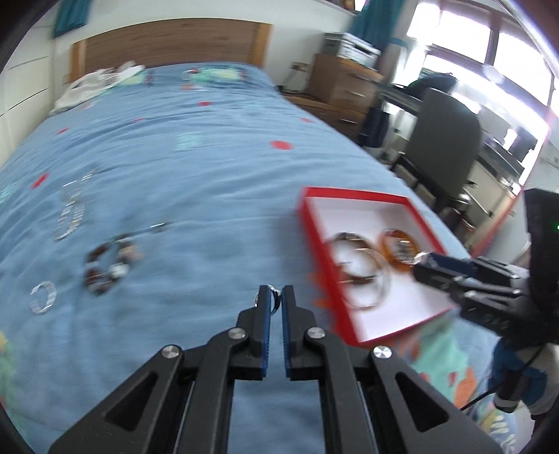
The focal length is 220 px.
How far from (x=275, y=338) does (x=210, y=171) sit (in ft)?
0.84

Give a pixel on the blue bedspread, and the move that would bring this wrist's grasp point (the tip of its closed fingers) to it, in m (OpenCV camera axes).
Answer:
(196, 168), offset (-0.128, -0.141, 0.183)

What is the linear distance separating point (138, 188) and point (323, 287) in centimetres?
27.6

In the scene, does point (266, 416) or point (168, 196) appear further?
point (168, 196)

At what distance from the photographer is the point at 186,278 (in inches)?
7.42

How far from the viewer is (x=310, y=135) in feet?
1.76

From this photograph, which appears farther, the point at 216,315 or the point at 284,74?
the point at 284,74

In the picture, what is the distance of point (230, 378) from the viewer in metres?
0.06

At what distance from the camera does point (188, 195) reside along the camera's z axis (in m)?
0.27

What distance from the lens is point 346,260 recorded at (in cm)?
25.1

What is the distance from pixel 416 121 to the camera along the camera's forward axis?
812 mm

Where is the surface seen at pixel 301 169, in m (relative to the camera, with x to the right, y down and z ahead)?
(0.045, -0.118, 0.375)

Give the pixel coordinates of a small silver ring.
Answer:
(276, 300)

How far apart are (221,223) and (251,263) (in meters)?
0.06

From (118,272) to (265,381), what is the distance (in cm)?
17.3

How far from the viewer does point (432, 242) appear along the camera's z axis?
0.901 ft

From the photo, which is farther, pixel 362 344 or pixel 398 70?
pixel 398 70

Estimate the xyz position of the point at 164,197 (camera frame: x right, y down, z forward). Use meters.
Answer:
(-0.149, -0.050, 0.253)

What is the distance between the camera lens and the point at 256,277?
20.7 centimetres
